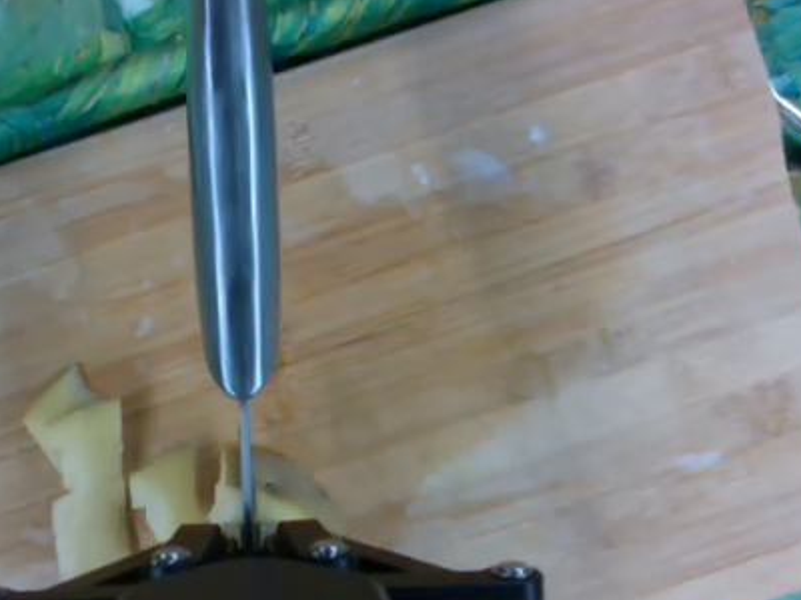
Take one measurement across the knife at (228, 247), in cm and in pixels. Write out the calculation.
Actual span ~ 1.7 cm
Edges: (195, 249), (279, 246)
Span in pixels = sqrt((279 - 195)**2 + (249 - 246)**2) = 84 px
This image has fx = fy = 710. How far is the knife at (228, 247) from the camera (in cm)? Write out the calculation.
Distance from the camera = focal length * actual span / span in pixels = 710 * 1.7 / 84 = 14.4 cm
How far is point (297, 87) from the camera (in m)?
0.272
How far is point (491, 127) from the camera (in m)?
0.282
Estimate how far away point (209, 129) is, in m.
0.136
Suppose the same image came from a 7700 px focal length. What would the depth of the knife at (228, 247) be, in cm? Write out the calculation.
Distance from the camera = focal length * actual span / span in pixels = 7700 * 1.7 / 84 = 155.8 cm
